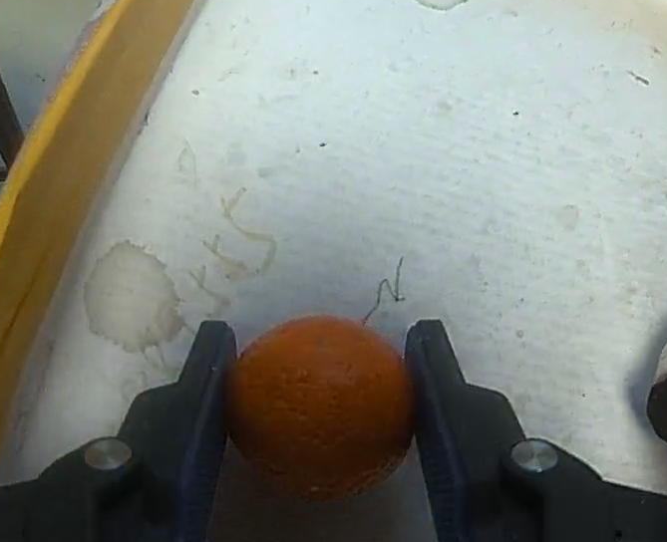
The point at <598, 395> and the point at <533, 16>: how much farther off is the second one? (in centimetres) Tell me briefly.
Roughly 5.2cm.
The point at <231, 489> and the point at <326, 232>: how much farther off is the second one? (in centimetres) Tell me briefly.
Roughly 2.7cm.
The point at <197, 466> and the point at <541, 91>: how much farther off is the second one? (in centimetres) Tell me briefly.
Roughly 10.1cm.
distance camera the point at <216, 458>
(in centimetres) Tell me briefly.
Around 9.8cm.
